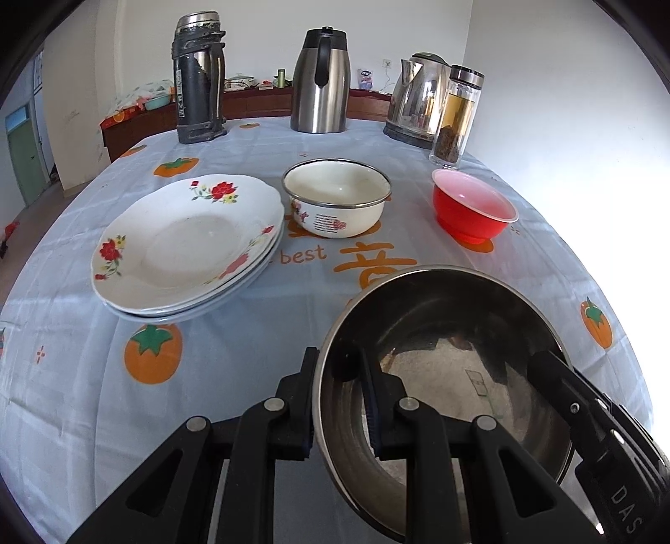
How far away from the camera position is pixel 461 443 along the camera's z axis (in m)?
0.061

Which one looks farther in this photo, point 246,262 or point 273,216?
point 273,216

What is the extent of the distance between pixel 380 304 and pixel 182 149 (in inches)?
22.06

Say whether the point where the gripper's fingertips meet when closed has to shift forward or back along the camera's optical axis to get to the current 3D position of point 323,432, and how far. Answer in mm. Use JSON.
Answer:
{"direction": "back", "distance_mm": 56}

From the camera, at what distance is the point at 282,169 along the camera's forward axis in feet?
1.133

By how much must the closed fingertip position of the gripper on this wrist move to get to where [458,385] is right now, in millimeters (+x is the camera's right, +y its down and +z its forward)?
(72, 23, 2)

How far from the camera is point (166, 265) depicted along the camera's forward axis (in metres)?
0.182

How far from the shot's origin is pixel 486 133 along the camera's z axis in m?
1.713

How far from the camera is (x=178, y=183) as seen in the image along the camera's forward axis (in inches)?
8.75

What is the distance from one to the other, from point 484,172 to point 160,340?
0.656m

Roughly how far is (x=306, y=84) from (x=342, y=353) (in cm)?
56.0

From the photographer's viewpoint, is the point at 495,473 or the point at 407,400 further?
the point at 407,400

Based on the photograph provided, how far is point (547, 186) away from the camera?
1.214 m

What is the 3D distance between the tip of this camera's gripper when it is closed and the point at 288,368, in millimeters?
43

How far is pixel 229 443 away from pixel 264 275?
0.157m

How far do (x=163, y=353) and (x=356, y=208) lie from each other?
18.7cm

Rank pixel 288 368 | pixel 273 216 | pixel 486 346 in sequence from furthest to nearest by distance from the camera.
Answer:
pixel 273 216
pixel 288 368
pixel 486 346

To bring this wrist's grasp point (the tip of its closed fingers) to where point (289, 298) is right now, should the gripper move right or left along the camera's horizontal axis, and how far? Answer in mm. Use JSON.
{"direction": "left", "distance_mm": 36}

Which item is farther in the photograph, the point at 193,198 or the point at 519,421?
the point at 193,198

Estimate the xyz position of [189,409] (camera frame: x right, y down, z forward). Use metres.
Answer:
(-0.092, 0.075, 0.128)

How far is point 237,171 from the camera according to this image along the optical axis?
13.19 inches

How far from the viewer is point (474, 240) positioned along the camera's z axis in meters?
0.264

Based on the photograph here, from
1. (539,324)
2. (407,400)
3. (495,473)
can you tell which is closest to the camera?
(495,473)

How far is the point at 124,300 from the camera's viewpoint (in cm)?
12.7

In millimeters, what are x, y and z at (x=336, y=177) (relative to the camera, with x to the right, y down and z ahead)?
(-2, -126, 273)

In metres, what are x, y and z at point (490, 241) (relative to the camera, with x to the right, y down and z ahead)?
(0.193, -0.060, 0.282)

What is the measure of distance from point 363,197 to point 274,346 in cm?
19.2
